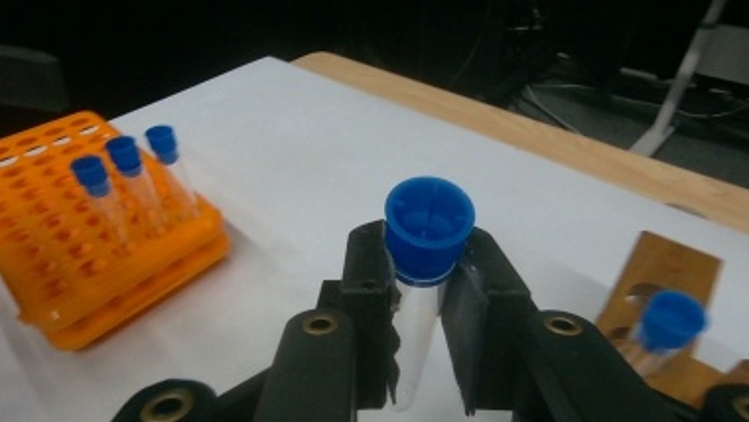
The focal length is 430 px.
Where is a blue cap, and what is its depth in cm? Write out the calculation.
Pixel: (430, 213)
Edges: (429, 178), (429, 284)
Size in pixels = 284 - 178 = 106 px
Real size ≈ 1.8 cm
Depth = focal length · real size / size in pixels = 430 · 1.8 / 106 = 7.3 cm
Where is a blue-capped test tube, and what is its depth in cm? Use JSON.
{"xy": [121, 146], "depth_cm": 23.5}
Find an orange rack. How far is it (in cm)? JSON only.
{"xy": [83, 284], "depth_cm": 25.2}
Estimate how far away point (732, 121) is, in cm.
158.8
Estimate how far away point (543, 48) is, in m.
1.836
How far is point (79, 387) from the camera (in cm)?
25.6
